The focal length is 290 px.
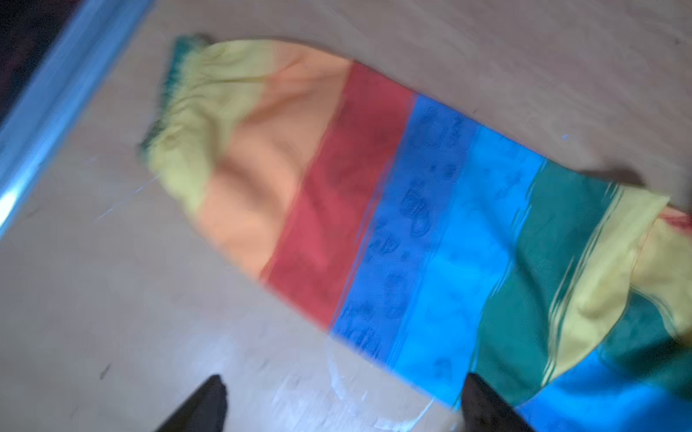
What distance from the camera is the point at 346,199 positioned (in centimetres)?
21.6

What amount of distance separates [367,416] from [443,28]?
286mm

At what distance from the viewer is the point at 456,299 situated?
0.222 metres

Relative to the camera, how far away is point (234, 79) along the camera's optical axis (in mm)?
214

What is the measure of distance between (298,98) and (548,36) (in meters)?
0.205

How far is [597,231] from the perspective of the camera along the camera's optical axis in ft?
0.761

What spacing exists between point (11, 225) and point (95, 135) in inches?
3.34

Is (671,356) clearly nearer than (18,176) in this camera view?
No

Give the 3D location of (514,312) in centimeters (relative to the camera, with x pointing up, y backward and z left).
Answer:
(-6.9, -22.4, -12.6)

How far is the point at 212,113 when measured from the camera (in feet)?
0.685

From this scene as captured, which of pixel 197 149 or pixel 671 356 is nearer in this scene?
pixel 197 149

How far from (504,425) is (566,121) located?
243 mm

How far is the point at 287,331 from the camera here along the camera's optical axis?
0.211 metres

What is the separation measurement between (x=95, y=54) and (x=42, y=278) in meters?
0.159

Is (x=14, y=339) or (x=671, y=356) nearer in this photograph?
(x=14, y=339)

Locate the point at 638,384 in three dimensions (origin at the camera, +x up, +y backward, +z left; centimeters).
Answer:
(-12.0, -22.9, -22.0)

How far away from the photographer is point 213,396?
0.077 metres

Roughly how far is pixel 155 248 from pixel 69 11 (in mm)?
179

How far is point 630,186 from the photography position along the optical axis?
0.244 m

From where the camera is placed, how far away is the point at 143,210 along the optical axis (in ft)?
0.669

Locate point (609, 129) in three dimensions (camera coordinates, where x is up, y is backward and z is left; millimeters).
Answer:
(64, -244, -209)
